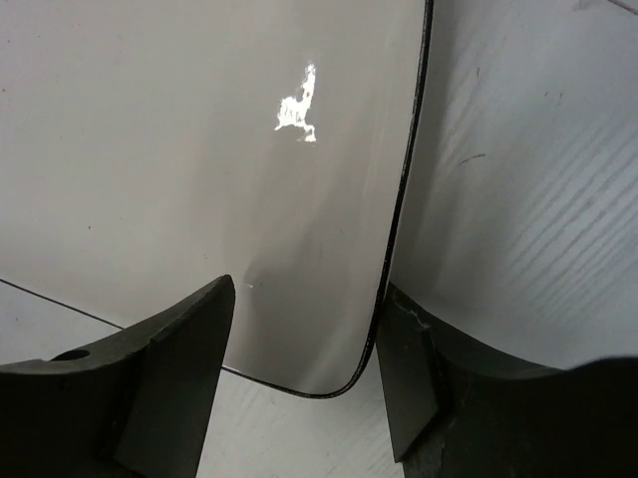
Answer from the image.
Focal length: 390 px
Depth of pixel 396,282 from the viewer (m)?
0.146
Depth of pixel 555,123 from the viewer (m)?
0.114
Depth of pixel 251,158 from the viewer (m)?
0.155
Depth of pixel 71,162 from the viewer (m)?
0.194
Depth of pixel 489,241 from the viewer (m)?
0.130
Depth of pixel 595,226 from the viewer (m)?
0.117
